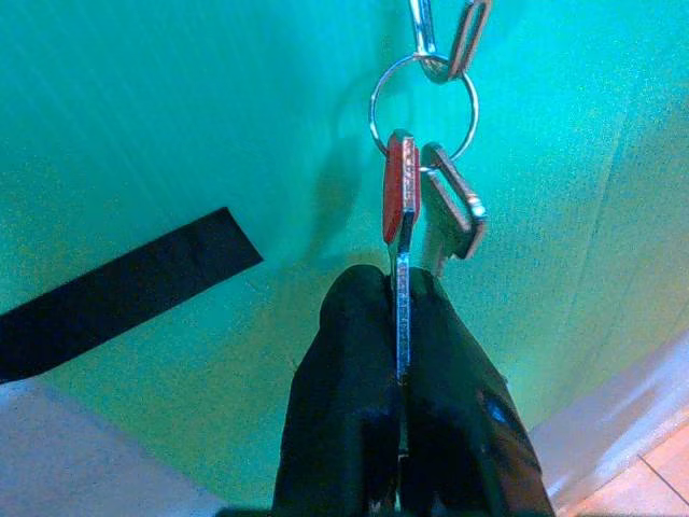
| the metal hook at (424, 30) distance from the surface at (1, 309) | 9.3 cm |
| the surface at (538, 273) distance from the red-headed key at (401, 206) | 9.1 cm |
| the surface at (163, 169) distance from the surface at (74, 246) | 2.2 cm |
| the surface at (17, 304) distance from the surface at (393, 89) | 8.3 cm |
